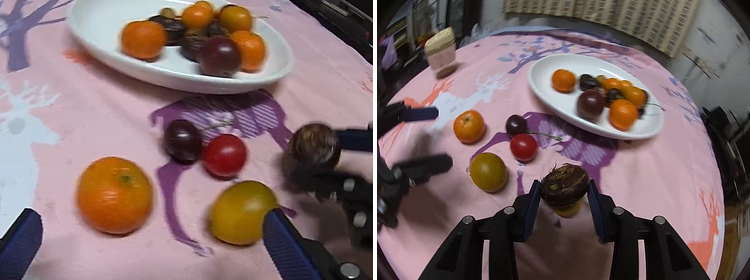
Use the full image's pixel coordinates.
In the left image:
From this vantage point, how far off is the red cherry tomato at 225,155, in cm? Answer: Somewhere near 17.5 centimetres.
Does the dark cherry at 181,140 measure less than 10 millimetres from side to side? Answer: no
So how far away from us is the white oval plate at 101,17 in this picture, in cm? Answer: Close to 30.7 centimetres.
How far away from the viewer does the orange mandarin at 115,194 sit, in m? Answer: I'd say 0.135 metres.
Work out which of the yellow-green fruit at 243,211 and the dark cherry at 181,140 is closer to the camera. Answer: The yellow-green fruit, by the look of it.
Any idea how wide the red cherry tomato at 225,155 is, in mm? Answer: My estimate is 29 millimetres.
